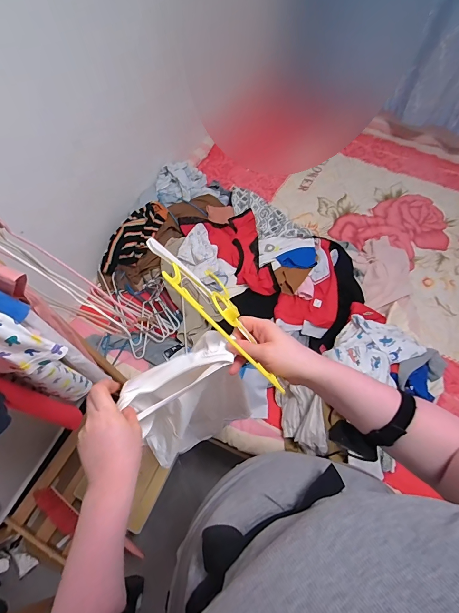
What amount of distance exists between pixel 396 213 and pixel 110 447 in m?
1.517

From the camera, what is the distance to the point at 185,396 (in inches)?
18.00

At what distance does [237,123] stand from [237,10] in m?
0.408

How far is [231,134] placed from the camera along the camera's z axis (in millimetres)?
1601

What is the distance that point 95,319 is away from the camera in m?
1.026

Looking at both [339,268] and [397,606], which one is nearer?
[397,606]

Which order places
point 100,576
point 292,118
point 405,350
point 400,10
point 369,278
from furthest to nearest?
point 292,118
point 400,10
point 369,278
point 405,350
point 100,576

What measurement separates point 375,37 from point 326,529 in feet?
6.005

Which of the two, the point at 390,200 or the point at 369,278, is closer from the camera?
the point at 369,278

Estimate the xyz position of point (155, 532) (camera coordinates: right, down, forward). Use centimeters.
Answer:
(-29.0, 88.6, 122.8)

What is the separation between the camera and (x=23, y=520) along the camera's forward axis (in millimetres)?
1119

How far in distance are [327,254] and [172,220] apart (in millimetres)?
602

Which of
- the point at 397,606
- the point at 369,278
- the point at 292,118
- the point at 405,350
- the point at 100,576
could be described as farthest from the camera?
the point at 292,118

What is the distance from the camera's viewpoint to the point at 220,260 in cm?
115.0

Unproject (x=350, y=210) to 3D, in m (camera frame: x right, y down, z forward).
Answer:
(0.558, -0.444, 1.441)

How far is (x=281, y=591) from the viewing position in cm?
21.8

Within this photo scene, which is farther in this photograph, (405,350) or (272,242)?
(272,242)

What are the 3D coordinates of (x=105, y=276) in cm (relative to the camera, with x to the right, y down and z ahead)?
(-45.5, -10.9, 114.4)

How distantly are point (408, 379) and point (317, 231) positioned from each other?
0.751 meters

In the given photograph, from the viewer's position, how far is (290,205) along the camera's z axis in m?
1.486

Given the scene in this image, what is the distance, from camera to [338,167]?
5.117 ft

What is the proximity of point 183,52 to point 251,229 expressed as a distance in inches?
30.68

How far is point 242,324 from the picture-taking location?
430mm
